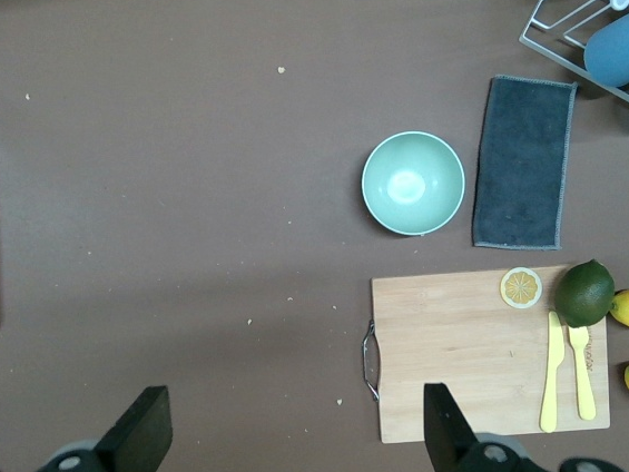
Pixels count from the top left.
Prompt: What depth does the camera see the surface at 568,210 at, in cm?
Response: The camera is 59.2 cm from the surface at 568,210.

Prompt: Where in the image do you see the wooden cutting board, and how far from the camera (in cm)?
Response: 484,356, 59.2 cm

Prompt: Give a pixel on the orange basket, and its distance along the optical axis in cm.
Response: There isn't an orange basket in this view.

Prompt: How far is the surface at 76,200 from where the picture was taken, in cm?
Response: I'd estimate 60.7 cm.

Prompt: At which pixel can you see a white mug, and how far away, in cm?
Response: I can't see the white mug here.

